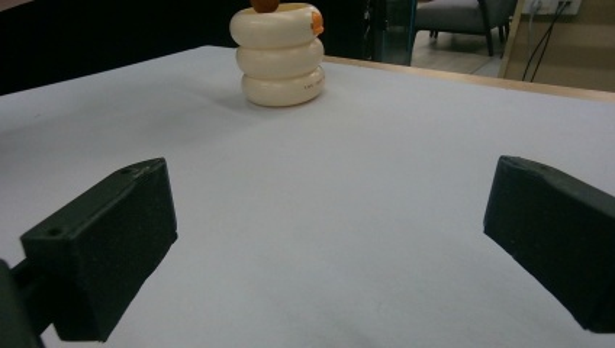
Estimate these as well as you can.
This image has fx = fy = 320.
is the point at (477, 44) further away than 6400 millimetres from cam
(Y/N)
=> N
Work out how far the point at (388, 93) is from the camera's viewpoint. (in millimeters)
=> Approximately 380 millimetres.
Which sits closer to the camera, the point at (109, 134) or the point at (92, 25), in this frame?
=> That would be the point at (109, 134).
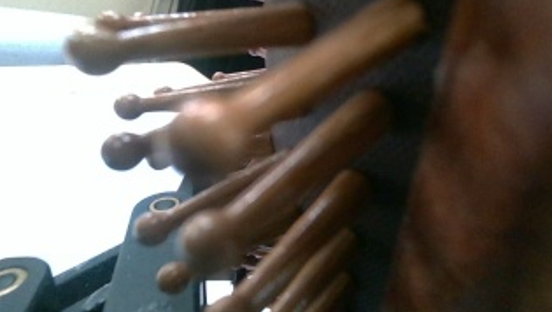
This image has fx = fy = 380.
is the point at (109, 86) further away than 700 millimetres from cam
(Y/N)
=> N
Work out how far the point at (81, 109) is from the camera's viewpoint. (in millimeters)
=> Approximately 413 millimetres.
Which sits closer to the camera, the point at (190, 79) or the point at (228, 28), in this frame?
=> That would be the point at (228, 28).
